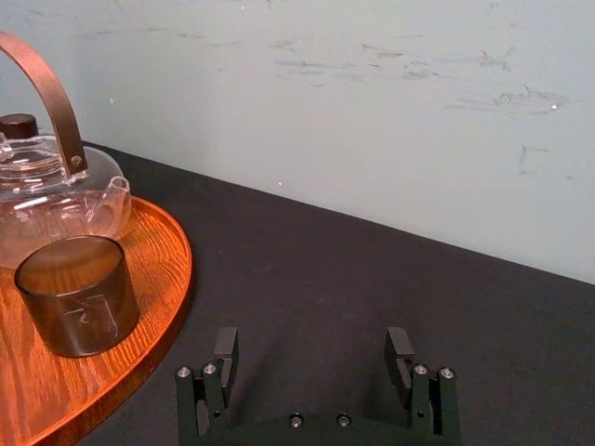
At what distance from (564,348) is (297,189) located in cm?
31.3

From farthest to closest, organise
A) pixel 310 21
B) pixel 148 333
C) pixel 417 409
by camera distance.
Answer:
pixel 310 21, pixel 148 333, pixel 417 409

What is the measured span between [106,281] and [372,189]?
0.953 ft

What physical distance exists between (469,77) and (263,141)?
0.24 m

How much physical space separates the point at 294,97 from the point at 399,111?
11.9cm

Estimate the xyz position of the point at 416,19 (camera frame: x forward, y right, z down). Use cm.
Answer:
(32.7, 10.5, -18.8)

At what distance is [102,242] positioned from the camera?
267 millimetres

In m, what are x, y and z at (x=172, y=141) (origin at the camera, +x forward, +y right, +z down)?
(0.528, -0.184, -0.126)

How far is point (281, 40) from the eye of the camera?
39.1 cm

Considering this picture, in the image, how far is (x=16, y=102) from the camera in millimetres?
660

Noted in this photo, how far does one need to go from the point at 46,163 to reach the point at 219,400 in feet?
0.89

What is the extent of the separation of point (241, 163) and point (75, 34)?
1.032 ft

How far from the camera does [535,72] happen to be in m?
0.31

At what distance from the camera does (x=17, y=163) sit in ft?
0.98

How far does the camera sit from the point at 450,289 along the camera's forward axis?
335 mm

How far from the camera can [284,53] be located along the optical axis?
39.5 centimetres

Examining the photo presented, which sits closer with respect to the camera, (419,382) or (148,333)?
(419,382)

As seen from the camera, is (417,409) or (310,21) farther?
(310,21)

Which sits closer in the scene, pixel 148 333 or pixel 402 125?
pixel 148 333

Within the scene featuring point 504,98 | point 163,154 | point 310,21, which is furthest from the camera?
point 163,154

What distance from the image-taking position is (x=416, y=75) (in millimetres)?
348

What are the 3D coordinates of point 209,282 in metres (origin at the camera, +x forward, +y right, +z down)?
(0.326, -0.080, 0.048)

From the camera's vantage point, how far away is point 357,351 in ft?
0.89
